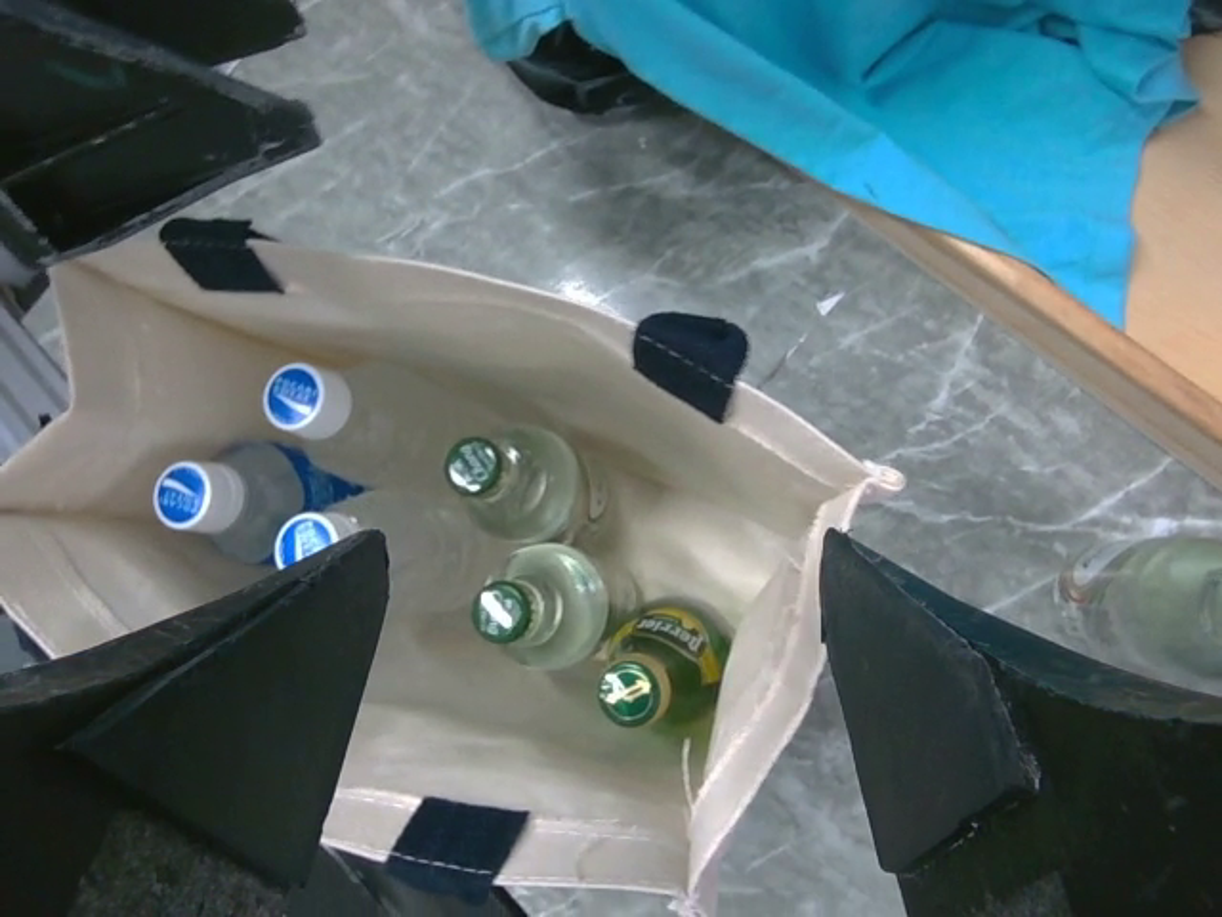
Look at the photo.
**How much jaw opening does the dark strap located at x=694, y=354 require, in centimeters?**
About 3.6 cm

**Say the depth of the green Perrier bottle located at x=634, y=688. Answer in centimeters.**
About 29.2 cm

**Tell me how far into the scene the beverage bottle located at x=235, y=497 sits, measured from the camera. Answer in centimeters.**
About 33.5 cm

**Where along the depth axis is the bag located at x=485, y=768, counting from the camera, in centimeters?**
About 28.1 cm

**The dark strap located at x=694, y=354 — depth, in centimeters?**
About 23.7 cm

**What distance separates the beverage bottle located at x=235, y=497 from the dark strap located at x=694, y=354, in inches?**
About 8.9 in

